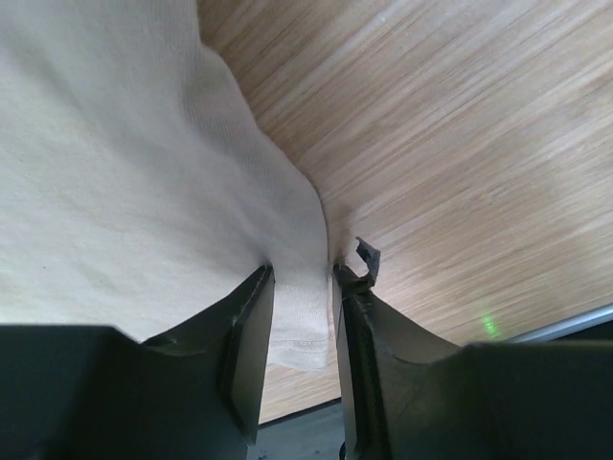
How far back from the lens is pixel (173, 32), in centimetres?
around 8.6 centimetres

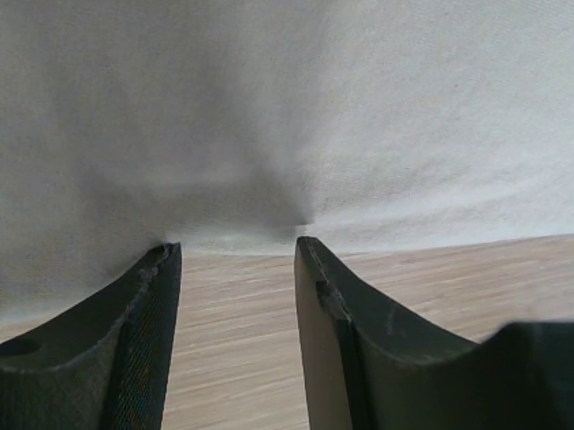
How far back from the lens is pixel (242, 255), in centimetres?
around 16.5 centimetres

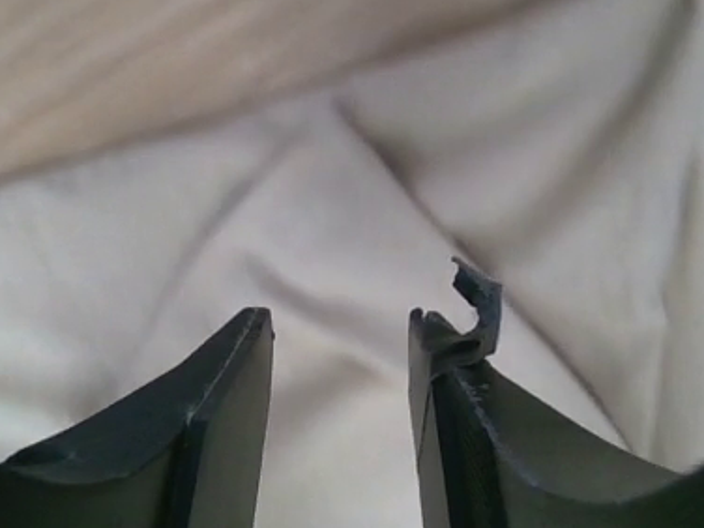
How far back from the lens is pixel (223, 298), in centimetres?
around 23.9 centimetres

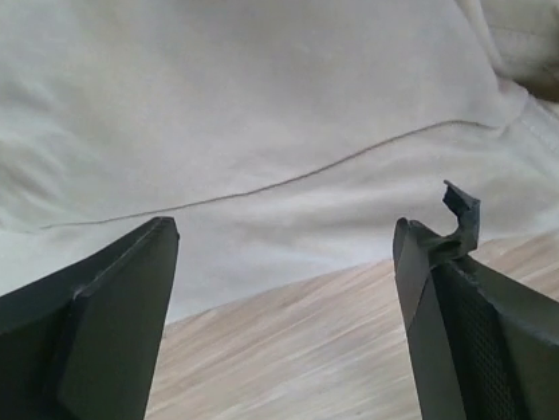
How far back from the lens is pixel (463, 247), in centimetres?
around 12.4 centimetres

